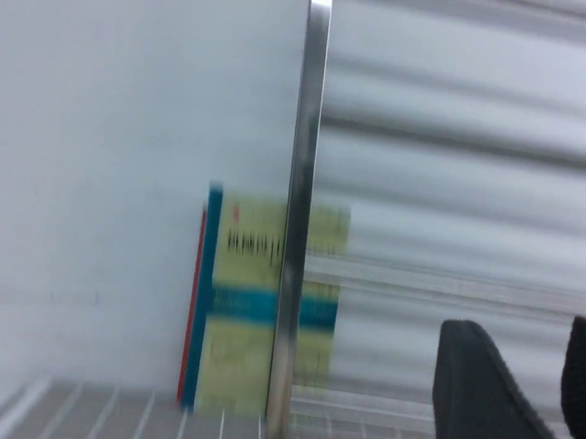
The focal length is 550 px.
How far away from the viewer does the rack post at (300,214) sit?
The depth is 21.9 inches.

distance camera the surface at (318,264)
Approximately 25.2 inches.

What's the camera's distance to the surface at (490,88)?
Its depth is about 27.0 inches.

What distance separates the rack post at (300,214) from the surface at (19,252)?
About 14.6 inches.

How far off is the surface at (323,270) from whoever took this picture?
25.2 inches.

How far does the surface at (219,23) lie from the point of view of this shot?
Roughly 26.4 inches from the viewpoint.

How far back from the lens is the surface at (145,406)?
The camera is 26.5 inches from the surface at (145,406).

